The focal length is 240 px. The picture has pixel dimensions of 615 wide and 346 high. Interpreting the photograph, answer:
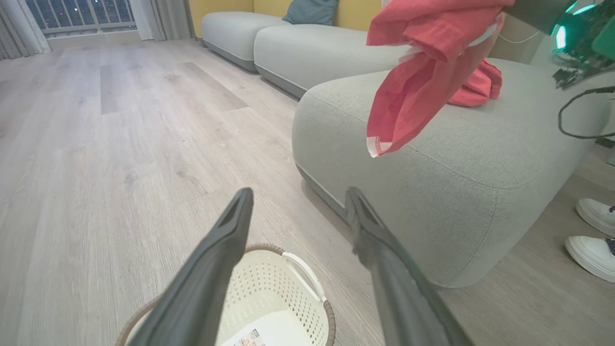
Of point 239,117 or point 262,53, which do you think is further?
point 262,53

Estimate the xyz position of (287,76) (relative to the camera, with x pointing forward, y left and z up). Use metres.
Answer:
(1.403, 0.109, 0.535)

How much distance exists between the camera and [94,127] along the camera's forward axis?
3.573 feet

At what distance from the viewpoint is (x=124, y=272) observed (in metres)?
0.55

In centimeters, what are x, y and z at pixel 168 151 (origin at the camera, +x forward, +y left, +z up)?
(95.7, 55.8, 6.0)

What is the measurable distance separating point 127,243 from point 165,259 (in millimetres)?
127

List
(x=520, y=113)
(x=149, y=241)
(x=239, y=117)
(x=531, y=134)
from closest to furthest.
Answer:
(x=531, y=134)
(x=520, y=113)
(x=149, y=241)
(x=239, y=117)

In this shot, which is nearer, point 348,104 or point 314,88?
point 348,104

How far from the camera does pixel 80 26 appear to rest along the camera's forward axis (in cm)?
249.5

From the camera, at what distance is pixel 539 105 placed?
1.671ft

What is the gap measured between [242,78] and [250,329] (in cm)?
165.5

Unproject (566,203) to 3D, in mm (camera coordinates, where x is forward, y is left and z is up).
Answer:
(796, -945, -137)

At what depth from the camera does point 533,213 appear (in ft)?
1.21

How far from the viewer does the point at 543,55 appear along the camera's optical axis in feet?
3.73

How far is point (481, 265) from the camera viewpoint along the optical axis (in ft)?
1.29

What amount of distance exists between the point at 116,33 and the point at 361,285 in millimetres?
3635

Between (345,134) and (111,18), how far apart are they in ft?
11.79

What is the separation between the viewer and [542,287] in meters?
0.55

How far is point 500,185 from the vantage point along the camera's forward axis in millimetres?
341

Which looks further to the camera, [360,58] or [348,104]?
[360,58]

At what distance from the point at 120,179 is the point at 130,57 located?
1996 millimetres

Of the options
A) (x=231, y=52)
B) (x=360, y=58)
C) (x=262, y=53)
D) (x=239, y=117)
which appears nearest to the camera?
(x=360, y=58)

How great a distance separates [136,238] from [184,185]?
224 mm
